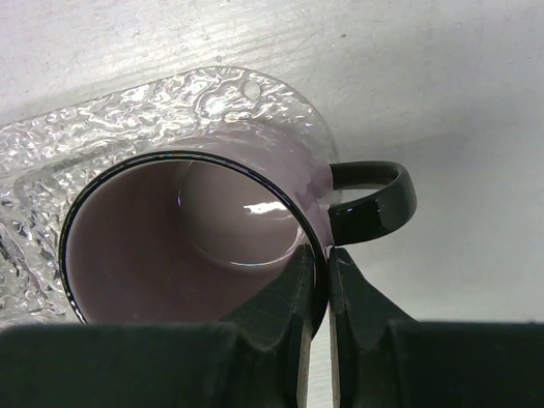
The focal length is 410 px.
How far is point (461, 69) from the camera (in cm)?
19.3
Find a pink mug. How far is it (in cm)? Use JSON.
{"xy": [179, 232], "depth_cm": 19.8}
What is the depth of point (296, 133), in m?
0.20
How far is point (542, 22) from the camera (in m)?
0.19
